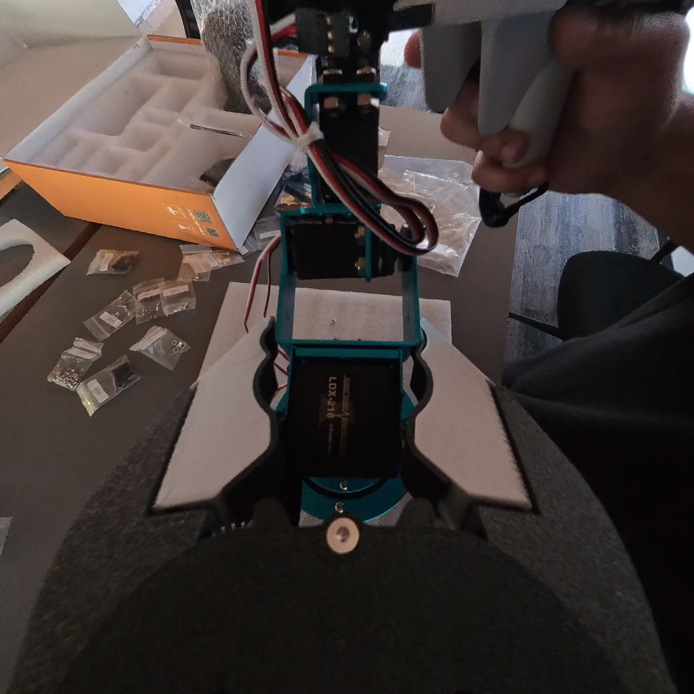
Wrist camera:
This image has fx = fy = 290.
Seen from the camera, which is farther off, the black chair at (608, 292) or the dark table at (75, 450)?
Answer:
Farther: the black chair
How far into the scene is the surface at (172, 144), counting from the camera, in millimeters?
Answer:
I'd say 395 mm.
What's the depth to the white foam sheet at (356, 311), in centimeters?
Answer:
The white foam sheet at (356, 311) sits about 35.7 cm away.
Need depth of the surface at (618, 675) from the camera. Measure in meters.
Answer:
It's roughly 0.038 m from the lens.
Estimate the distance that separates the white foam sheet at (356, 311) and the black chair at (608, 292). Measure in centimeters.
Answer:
Best guess: 122.1 cm.
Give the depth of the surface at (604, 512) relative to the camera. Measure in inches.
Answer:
The camera is 2.3 in from the surface at (604, 512).
